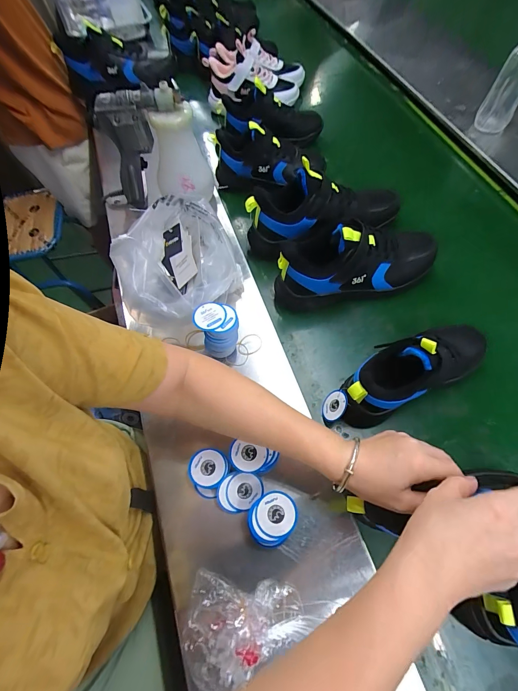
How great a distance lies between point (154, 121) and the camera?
0.531 m

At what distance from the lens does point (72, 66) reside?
764mm

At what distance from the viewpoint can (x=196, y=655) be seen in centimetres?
33.3

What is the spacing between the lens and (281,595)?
0.348 m

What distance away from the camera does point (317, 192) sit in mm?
537

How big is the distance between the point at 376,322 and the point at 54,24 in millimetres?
1420

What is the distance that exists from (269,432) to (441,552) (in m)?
0.177

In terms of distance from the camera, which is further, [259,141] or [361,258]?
[259,141]

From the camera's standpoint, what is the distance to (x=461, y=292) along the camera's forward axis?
0.559m

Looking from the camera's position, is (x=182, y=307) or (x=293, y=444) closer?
(x=293, y=444)

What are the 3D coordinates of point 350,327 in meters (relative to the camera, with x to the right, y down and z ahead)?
(0.161, -0.030, 0.552)

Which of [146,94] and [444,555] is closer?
[444,555]

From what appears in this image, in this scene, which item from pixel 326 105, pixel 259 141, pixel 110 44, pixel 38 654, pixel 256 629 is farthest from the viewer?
pixel 326 105

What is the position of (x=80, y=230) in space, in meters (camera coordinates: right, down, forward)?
(-0.873, -0.556, 1.575)

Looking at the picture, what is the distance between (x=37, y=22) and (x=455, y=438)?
1197 mm

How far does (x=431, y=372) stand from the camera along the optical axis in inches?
15.72

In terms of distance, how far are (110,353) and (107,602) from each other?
22.2 centimetres

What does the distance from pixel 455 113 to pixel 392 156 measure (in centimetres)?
16.2

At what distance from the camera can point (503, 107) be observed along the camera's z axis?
66.7 centimetres

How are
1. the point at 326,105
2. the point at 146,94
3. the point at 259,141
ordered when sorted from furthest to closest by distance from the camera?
1. the point at 326,105
2. the point at 259,141
3. the point at 146,94

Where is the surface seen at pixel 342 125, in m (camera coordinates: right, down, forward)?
(0.217, -0.570, 0.837)

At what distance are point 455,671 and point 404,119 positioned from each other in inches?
41.32

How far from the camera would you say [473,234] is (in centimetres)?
64.1
